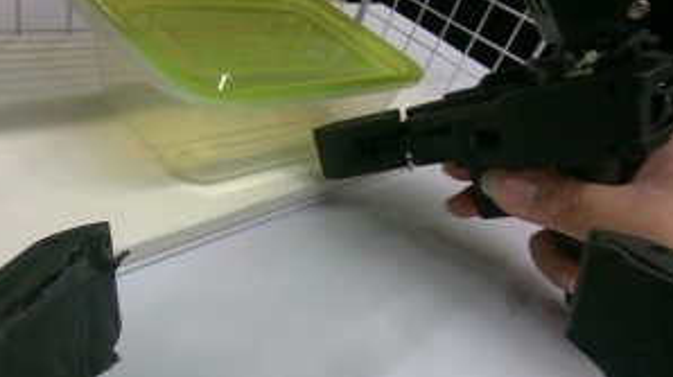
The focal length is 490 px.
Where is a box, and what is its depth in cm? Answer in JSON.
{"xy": [197, 86], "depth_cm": 17.8}
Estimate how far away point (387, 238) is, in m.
0.251
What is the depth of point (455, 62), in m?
0.514
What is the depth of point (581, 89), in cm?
16.6
